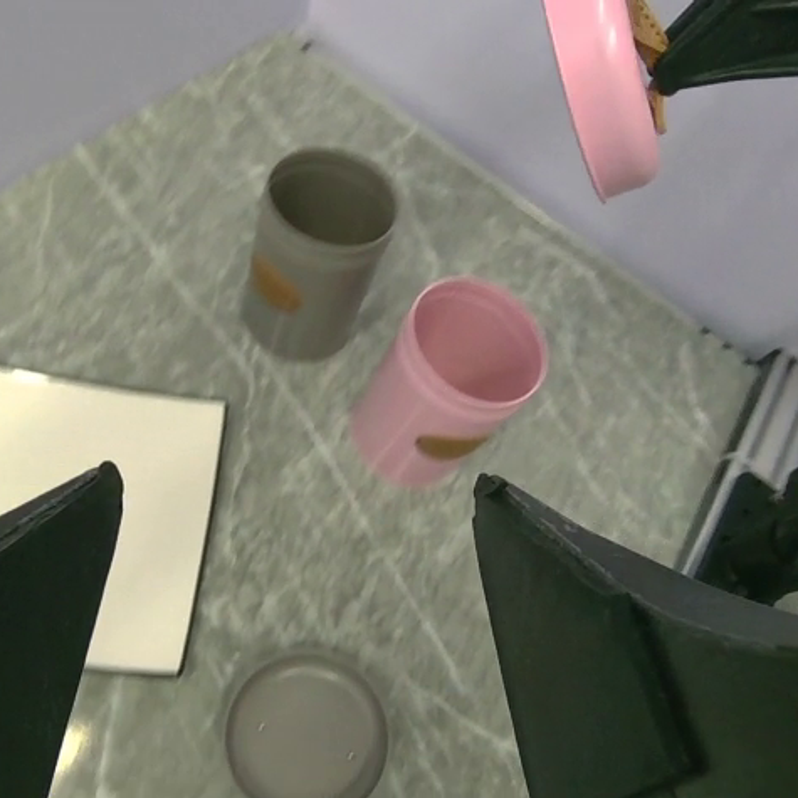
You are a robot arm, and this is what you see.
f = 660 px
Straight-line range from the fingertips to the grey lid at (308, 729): 368 mm.
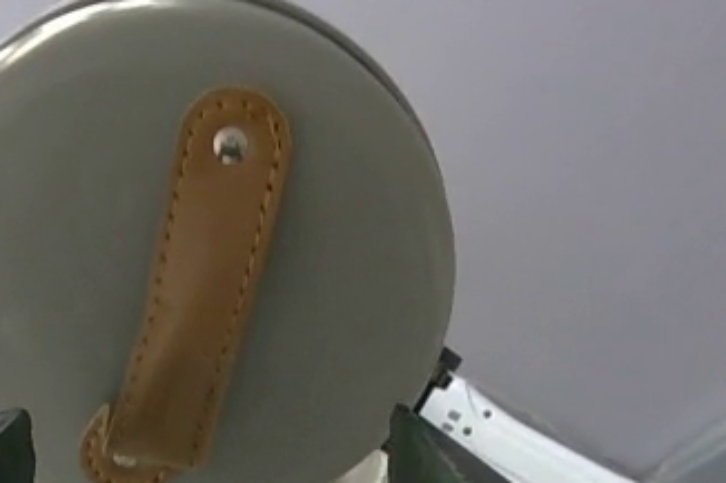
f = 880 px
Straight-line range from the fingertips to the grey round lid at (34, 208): 51 mm.
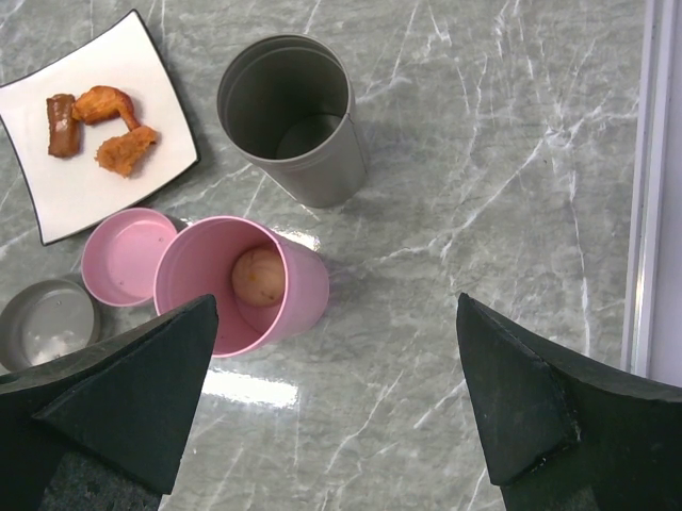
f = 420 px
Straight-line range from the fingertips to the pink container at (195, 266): 247 mm.
